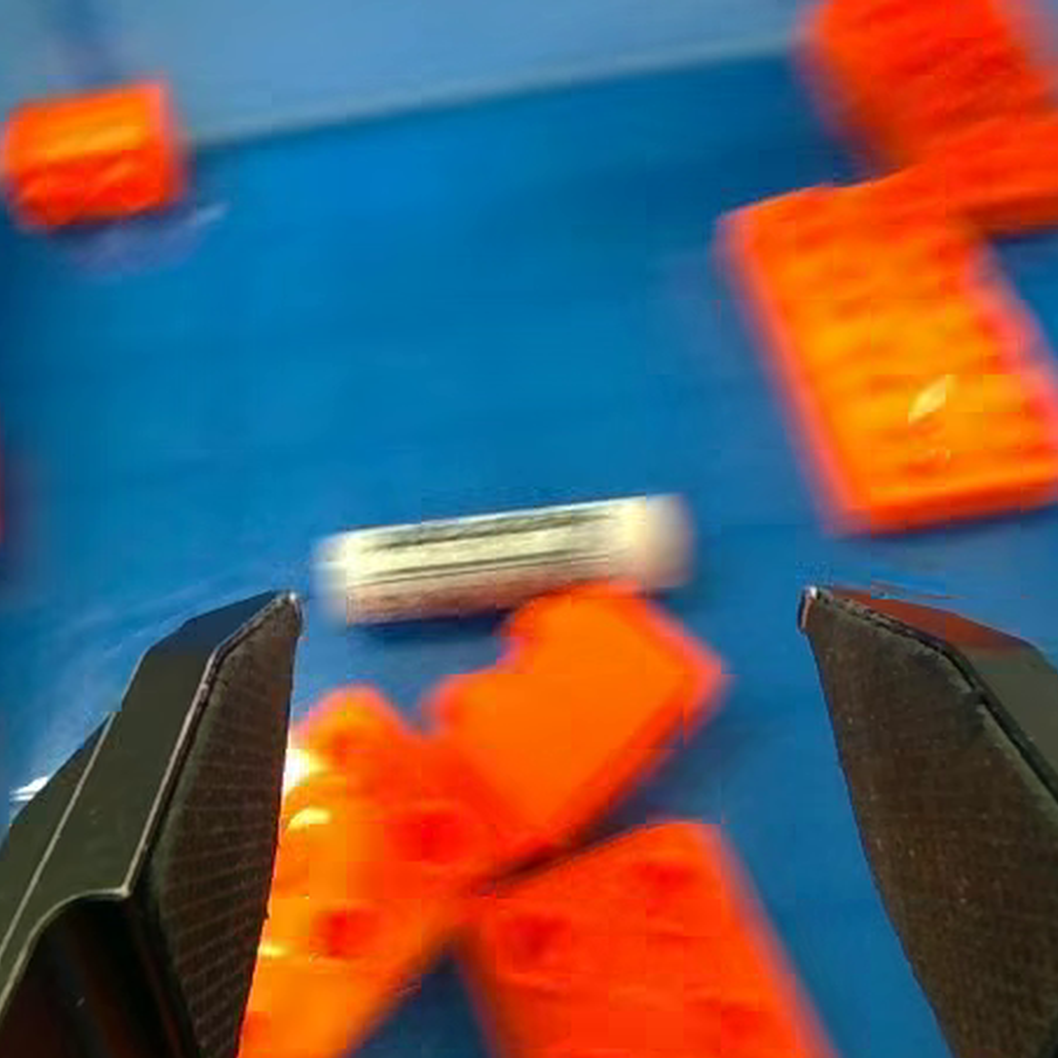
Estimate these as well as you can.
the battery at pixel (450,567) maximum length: 62 millimeters
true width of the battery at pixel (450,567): 15 millimeters
